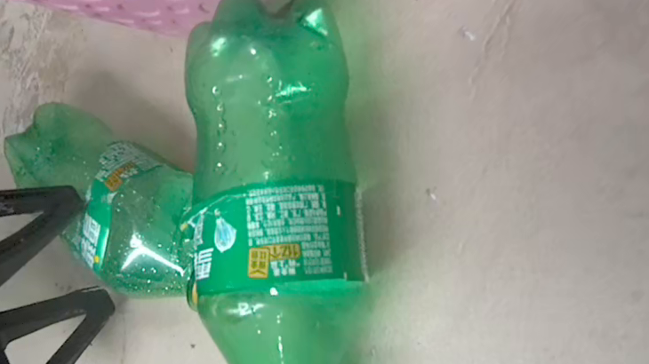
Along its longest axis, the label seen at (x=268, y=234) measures 57 mm.
